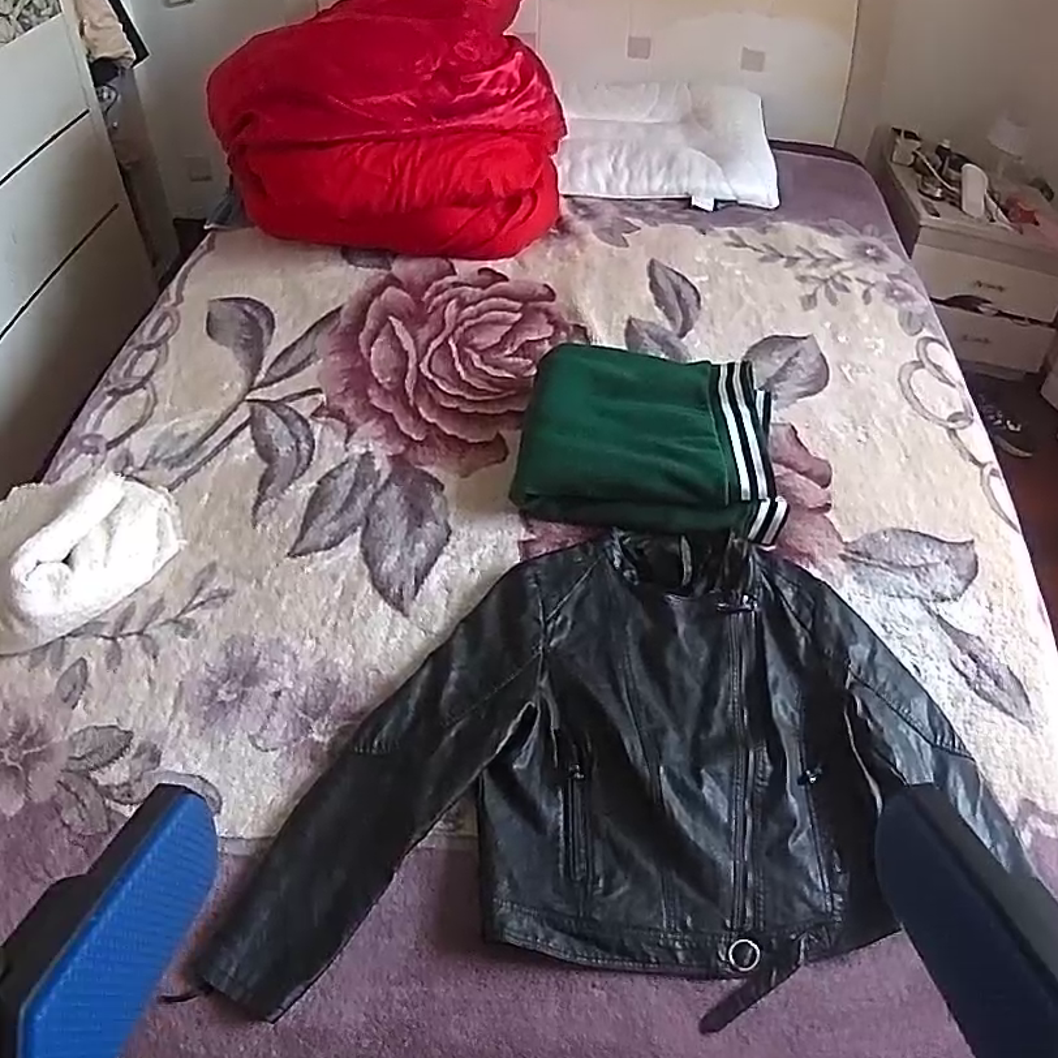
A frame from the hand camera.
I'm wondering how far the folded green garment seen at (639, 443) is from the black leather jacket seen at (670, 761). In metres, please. 0.337 m
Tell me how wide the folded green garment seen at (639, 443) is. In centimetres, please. 26.4 cm
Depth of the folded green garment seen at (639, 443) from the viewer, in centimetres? 82.4 cm
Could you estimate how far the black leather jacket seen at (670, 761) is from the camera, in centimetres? 64.8 cm
